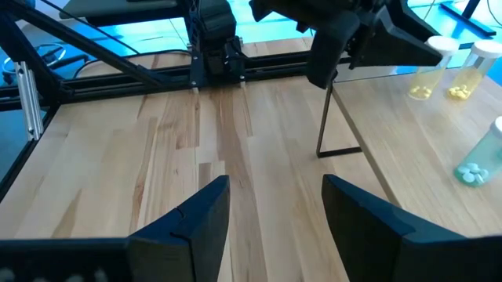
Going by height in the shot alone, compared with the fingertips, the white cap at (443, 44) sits higher.
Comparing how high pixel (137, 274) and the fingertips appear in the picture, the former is lower.
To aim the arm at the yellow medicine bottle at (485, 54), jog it 21.7 centimeters right and 4.8 centimeters up.
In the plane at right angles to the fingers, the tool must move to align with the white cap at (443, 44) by 18.0 centimeters right and 5.8 centimeters up.
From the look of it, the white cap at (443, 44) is 25.7 centimeters from the camera.
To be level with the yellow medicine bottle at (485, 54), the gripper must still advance 17.1 centimeters.
